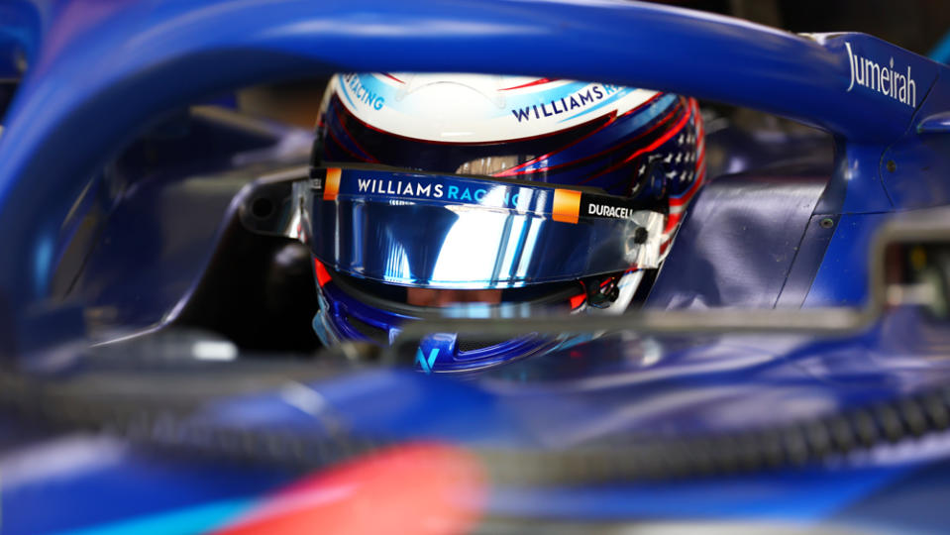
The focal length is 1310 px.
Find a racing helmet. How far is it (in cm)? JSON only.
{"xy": [491, 201], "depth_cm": 90.6}
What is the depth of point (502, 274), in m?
0.924
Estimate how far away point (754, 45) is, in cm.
67.5
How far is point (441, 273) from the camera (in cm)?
92.8
